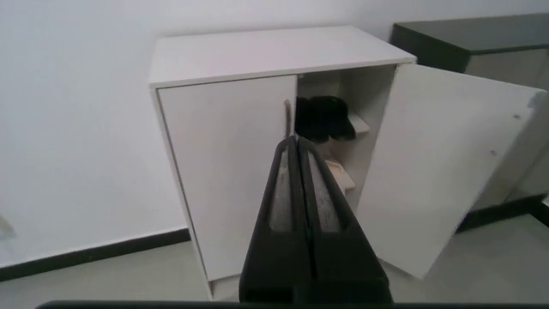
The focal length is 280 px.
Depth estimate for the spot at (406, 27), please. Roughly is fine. Seen from the camera, the spot at (406, 27) lies at a depth of 0.64 metres.
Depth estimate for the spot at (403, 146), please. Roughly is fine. Seen from the camera, the spot at (403, 146) lies at a depth of 0.55 metres.
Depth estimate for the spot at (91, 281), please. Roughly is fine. Seen from the camera, the spot at (91, 281) lies at a depth of 0.81 metres.
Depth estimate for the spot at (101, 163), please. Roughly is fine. Seen from the camera, the spot at (101, 163) lies at a depth of 0.68 metres.
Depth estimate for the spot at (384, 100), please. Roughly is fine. Seen from the camera, the spot at (384, 100) lies at a depth of 0.54 metres.
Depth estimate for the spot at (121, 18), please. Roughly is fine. Seen from the camera, the spot at (121, 18) lies at a depth of 0.52 metres.
